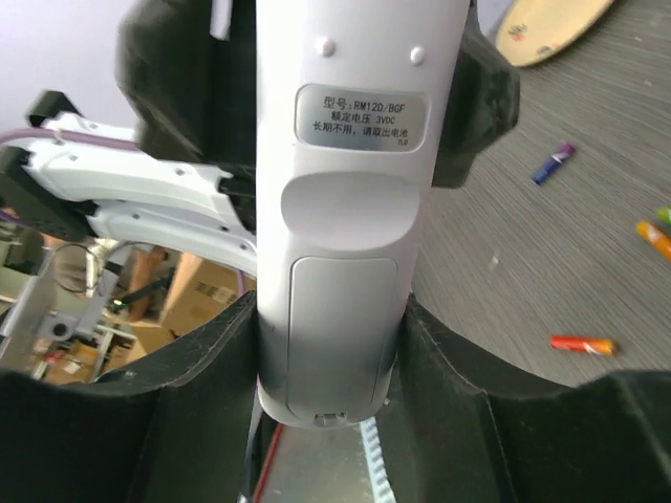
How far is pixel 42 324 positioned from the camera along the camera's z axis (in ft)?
2.221

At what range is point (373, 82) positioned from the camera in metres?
0.085

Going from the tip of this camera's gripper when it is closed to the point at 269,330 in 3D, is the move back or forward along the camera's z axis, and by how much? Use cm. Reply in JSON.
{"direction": "back", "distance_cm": 3.1}

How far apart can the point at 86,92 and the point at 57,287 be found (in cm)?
33.3

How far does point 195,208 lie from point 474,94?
276 millimetres

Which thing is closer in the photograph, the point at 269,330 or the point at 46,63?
the point at 269,330

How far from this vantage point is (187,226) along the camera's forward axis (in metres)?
0.409

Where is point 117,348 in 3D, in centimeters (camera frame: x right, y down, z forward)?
(-205.4, 91.1, 381.9)

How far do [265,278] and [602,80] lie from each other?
0.396 m

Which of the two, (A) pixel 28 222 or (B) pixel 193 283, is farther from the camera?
(B) pixel 193 283

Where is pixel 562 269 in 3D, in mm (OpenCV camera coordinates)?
(180, 15, 326)

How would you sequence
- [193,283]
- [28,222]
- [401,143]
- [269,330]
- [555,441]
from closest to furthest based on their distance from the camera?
[555,441] → [401,143] → [269,330] → [28,222] → [193,283]

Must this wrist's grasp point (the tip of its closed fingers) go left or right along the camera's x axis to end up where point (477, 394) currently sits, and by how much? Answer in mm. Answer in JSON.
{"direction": "right", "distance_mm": 23}

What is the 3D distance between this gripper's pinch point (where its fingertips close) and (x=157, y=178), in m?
0.225

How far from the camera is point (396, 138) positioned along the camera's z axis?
91mm

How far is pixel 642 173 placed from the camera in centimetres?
30.2

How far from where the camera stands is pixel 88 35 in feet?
1.832

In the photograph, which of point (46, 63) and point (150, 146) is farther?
point (46, 63)

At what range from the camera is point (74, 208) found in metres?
0.377

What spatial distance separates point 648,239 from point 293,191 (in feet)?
0.948

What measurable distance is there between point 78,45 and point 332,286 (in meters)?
0.651

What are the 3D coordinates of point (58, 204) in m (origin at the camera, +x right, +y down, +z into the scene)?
(-0.250, -0.042, 0.365)

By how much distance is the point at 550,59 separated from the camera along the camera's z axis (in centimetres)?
43.1

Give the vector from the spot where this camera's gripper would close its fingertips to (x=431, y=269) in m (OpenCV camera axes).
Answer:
(0.108, 0.003, 0.311)

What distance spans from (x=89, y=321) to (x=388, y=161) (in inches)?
30.45

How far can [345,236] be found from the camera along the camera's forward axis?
101 millimetres

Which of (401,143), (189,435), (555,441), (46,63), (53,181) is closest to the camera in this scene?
(555,441)
